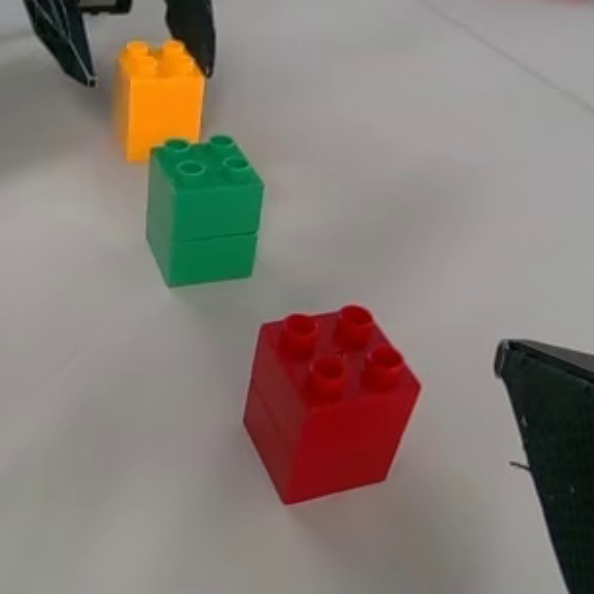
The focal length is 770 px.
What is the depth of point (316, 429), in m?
0.188
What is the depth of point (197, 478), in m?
0.209
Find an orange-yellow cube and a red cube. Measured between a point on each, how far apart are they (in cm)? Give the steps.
Orange-yellow cube: pixel (158, 78), depth ≈ 30.7 cm
Red cube: pixel (330, 396), depth ≈ 18.5 cm
Gap in the image plane ≈ 12.3 cm
Depth gap = 30.7 − 18.5 = 12.2 cm
Distance = √(gap in the image plane² + depth gap²) = √(12.3² + 12.2²) = 17.3 cm
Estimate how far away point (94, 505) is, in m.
0.200
